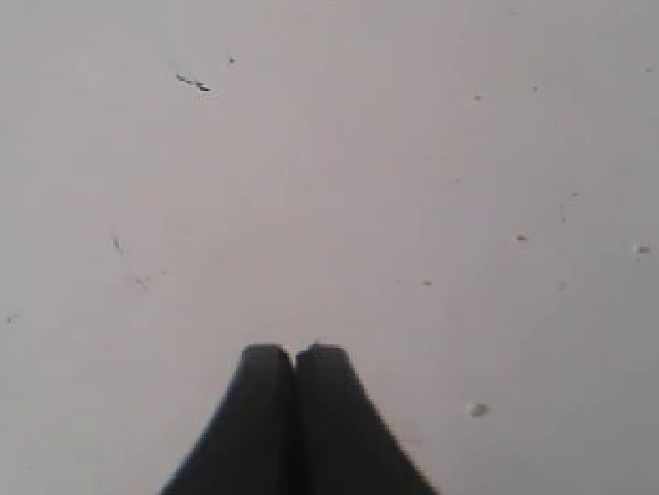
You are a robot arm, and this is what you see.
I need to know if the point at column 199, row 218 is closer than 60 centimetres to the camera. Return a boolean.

true

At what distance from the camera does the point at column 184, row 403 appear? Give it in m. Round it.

0.25 metres

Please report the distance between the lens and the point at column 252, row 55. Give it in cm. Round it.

32 centimetres

